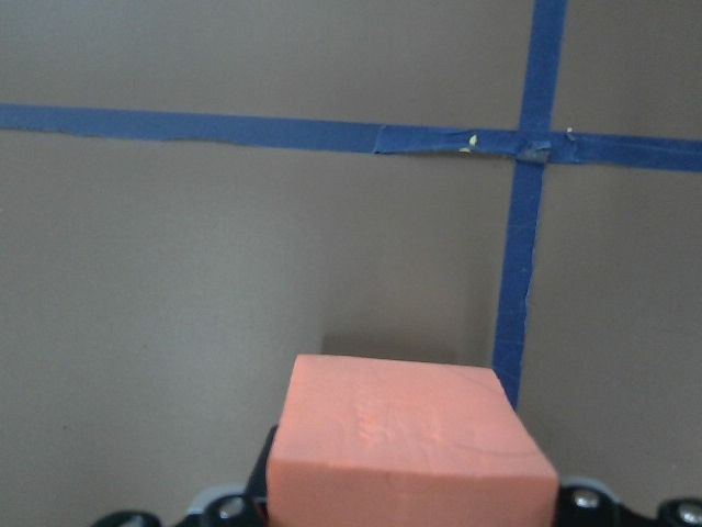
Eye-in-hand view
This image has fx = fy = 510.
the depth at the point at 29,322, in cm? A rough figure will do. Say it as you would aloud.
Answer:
nineteen centimetres
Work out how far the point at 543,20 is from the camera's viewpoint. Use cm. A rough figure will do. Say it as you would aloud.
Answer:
sixteen centimetres
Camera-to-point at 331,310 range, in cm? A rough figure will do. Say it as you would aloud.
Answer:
eighteen centimetres
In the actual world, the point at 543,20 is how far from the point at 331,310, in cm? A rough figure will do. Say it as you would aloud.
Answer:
twelve centimetres
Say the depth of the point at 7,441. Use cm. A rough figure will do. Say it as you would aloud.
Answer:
nineteen centimetres
